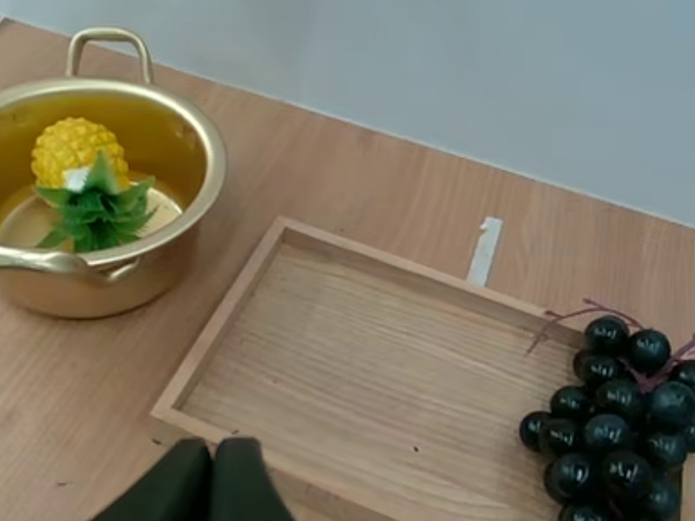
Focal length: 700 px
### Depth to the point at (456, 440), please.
It's about 14.5 inches away.

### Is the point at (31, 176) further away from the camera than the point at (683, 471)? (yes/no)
yes

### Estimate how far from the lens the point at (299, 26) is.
Around 20.5 inches.

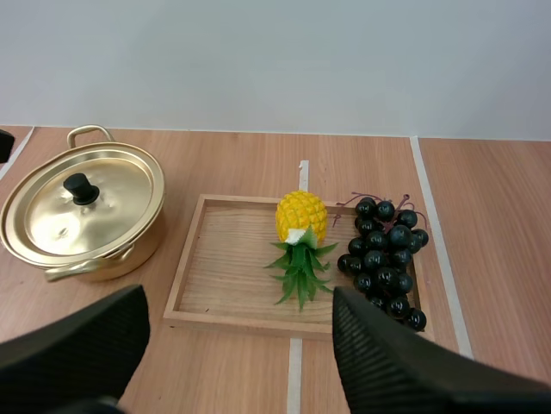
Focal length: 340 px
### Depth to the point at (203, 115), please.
It's about 20.0 inches away.

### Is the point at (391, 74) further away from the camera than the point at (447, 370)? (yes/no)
yes

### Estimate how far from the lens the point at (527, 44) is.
Around 15.2 inches.

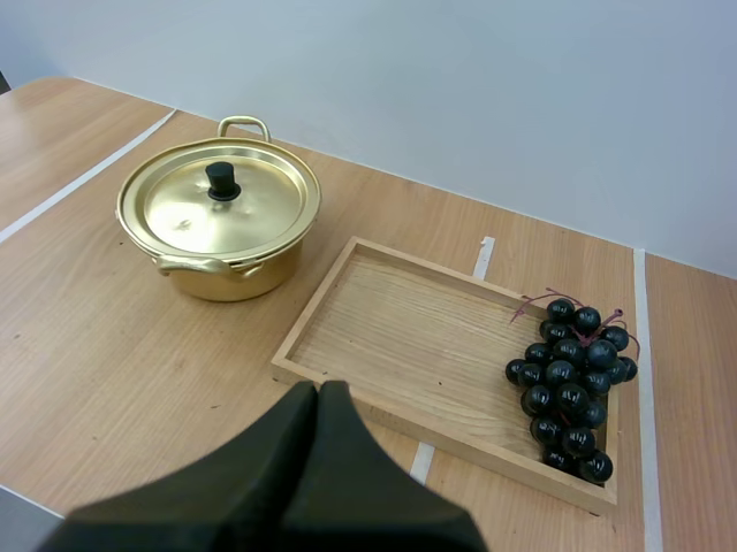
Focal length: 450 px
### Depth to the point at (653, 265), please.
It's about 19.3 inches away.

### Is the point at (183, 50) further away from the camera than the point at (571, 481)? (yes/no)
yes

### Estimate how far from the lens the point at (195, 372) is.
Around 14.1 inches.

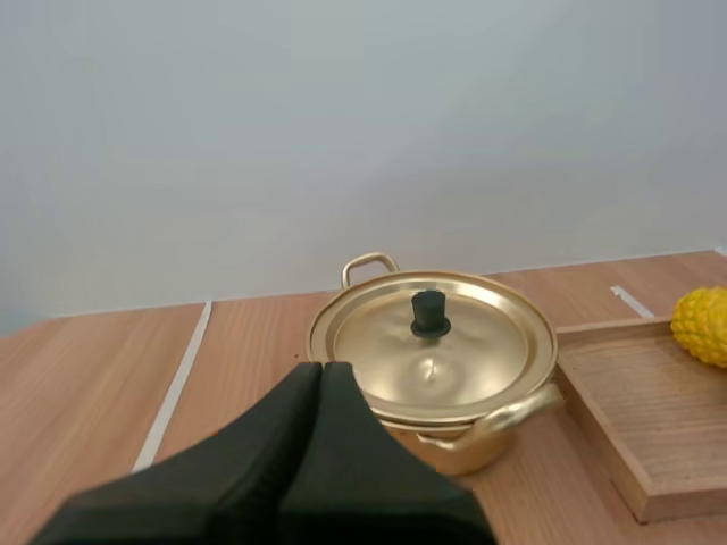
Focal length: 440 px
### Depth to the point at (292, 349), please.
It's about 16.8 inches away.

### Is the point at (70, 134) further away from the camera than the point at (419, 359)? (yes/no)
yes

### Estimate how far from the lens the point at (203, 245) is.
Around 18.9 inches.

